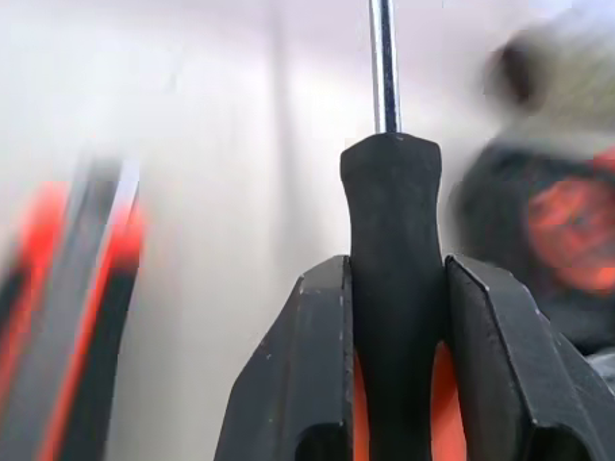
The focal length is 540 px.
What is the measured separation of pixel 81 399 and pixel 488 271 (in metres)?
0.092

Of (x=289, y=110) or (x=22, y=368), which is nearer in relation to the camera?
(x=22, y=368)

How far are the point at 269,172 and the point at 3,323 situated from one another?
98mm

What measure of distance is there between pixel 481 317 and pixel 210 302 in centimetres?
9.7

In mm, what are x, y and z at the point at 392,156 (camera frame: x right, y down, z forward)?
(16, -14, 98)

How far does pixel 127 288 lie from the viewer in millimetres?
141

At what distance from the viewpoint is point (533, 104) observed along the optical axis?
288mm

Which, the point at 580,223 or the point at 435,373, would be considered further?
the point at 580,223

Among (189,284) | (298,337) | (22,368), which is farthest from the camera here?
(189,284)

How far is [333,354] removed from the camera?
0.066 metres

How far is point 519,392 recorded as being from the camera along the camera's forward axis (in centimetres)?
5.8

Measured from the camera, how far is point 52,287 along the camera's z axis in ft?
0.427

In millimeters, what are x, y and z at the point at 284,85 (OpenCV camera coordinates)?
(-9, -59, 223)

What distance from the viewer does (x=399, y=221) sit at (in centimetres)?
9.2

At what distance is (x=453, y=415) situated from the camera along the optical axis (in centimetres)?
8.0

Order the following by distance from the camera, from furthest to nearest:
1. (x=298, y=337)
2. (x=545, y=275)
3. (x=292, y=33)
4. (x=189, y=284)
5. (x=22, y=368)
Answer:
(x=292, y=33), (x=545, y=275), (x=189, y=284), (x=22, y=368), (x=298, y=337)

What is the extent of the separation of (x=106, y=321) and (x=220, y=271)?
1.53 inches

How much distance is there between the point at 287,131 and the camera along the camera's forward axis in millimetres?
209

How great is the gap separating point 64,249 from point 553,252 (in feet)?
0.533

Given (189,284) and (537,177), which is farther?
(537,177)

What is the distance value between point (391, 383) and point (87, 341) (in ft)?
0.258

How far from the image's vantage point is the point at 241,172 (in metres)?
0.189

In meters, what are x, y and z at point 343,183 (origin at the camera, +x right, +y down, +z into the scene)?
(0.007, -0.009, 0.105)
